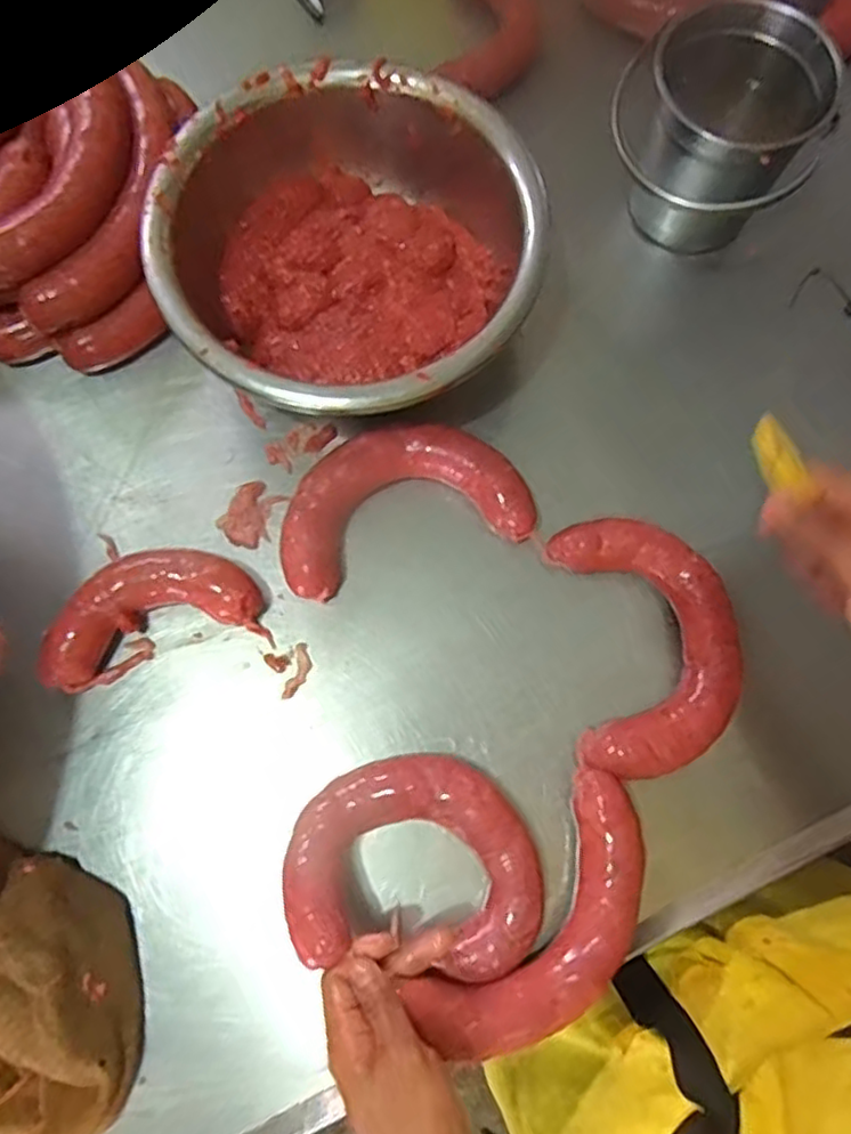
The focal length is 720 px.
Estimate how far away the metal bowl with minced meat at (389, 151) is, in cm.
57.8
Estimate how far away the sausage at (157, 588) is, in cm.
54.2
